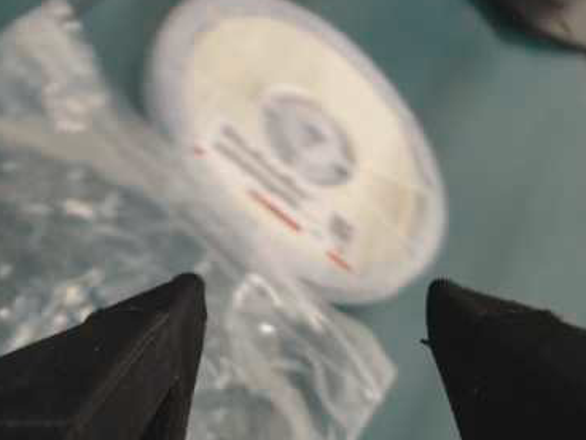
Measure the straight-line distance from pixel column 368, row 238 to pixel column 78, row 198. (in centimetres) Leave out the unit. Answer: 14.3
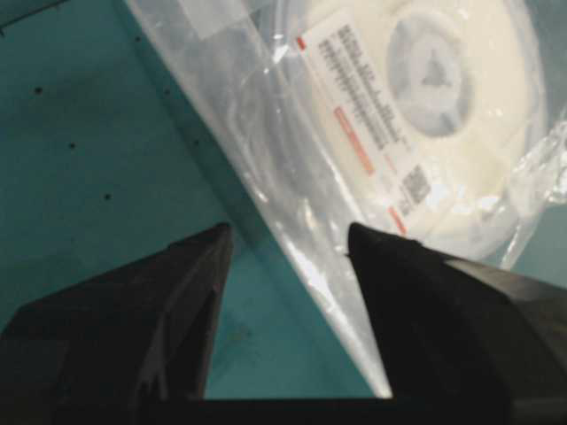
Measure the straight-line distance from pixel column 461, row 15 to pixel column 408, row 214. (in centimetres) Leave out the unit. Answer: 10.0
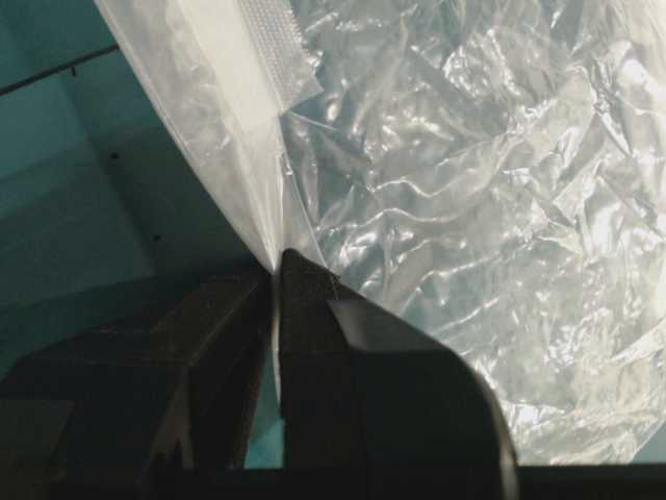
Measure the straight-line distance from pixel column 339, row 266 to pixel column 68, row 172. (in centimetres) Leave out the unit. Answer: 7.0
